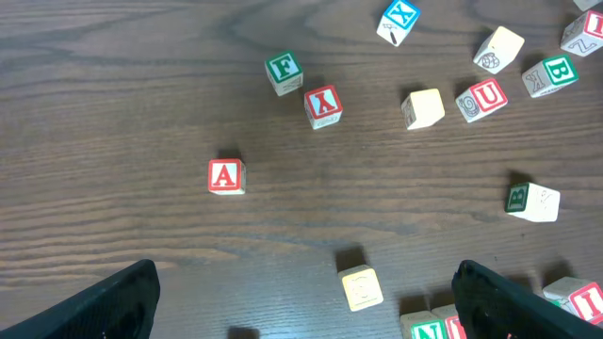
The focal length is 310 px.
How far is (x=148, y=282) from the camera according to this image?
9.0 centimetres

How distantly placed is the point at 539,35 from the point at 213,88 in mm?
380

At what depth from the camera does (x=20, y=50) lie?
0.342 metres

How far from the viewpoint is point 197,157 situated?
32.1 cm

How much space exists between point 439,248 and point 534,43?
263 mm

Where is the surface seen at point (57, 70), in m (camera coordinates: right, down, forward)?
(-0.275, -0.112, 0.338)

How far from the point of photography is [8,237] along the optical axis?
0.999 ft

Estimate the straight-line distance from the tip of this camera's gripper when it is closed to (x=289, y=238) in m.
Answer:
0.215

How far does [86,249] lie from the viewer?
303mm

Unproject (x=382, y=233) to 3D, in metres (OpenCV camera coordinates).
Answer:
(0.079, 0.064, 0.309)

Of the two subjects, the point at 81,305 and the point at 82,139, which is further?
the point at 82,139

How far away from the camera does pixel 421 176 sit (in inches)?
12.61

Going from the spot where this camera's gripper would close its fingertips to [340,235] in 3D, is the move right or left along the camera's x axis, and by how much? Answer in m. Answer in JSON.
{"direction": "right", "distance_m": 0.038}

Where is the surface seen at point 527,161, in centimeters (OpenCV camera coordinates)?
(23.9, -0.9, 32.4)

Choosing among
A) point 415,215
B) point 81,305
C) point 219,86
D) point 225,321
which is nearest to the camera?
point 81,305

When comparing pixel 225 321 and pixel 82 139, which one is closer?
pixel 225 321

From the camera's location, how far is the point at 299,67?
0.309 m

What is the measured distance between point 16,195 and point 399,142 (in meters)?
0.402

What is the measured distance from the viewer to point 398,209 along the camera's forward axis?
31.4cm

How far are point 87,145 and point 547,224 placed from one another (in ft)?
1.607

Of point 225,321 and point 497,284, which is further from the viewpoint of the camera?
point 225,321

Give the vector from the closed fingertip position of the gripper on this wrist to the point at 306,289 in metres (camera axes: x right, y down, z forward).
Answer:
(0.004, 0.083, 0.203)

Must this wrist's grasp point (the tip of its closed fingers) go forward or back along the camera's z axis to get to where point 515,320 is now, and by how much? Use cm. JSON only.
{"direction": "back", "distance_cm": 3.0}

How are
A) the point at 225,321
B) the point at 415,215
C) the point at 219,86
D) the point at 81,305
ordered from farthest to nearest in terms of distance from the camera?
the point at 219,86, the point at 415,215, the point at 225,321, the point at 81,305

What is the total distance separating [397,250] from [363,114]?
0.147m

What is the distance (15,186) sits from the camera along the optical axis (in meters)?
0.314

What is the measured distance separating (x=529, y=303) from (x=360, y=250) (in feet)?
0.809
